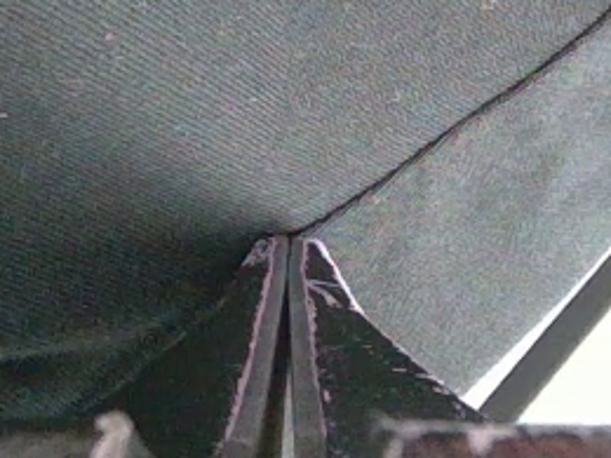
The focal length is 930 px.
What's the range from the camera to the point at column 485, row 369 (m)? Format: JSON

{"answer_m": 0.218}

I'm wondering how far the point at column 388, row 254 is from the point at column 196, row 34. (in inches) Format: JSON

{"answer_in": 2.5}

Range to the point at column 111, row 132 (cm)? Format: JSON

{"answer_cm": 11.9}

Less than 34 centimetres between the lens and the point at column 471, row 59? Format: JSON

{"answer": true}

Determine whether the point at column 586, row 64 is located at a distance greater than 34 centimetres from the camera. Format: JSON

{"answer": false}

